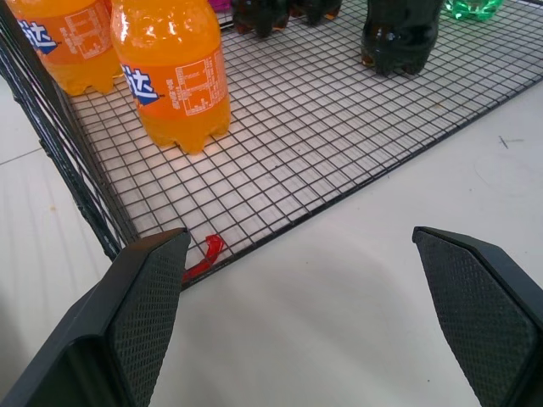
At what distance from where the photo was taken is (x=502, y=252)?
0.076m

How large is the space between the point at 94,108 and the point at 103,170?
2.93 inches

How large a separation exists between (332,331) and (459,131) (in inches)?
6.91

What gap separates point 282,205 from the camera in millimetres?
201

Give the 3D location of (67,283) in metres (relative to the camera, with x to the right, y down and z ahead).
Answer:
(-0.105, 0.041, 0.171)

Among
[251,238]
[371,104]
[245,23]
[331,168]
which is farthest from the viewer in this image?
[245,23]

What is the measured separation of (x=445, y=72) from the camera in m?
0.286

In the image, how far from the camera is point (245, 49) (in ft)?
1.060

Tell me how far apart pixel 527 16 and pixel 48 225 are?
48.1 centimetres

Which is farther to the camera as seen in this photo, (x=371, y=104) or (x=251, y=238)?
(x=371, y=104)

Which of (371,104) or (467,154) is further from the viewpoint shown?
(371,104)

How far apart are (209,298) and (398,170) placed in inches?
5.51

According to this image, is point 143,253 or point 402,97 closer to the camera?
point 143,253

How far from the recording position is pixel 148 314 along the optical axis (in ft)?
0.239

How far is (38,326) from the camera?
0.517ft

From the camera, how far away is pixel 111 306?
0.063 metres

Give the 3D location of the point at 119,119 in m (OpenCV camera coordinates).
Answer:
(-0.119, -0.066, 0.260)

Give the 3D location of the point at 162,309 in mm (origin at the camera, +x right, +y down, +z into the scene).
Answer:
(-27, 26, 81)

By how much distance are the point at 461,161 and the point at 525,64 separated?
0.506 feet

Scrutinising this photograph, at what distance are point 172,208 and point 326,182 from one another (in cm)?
9.6

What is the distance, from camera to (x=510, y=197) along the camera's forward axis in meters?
0.197

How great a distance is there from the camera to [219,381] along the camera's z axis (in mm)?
138

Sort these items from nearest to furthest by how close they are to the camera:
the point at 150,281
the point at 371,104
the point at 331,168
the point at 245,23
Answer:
the point at 150,281 → the point at 331,168 → the point at 371,104 → the point at 245,23
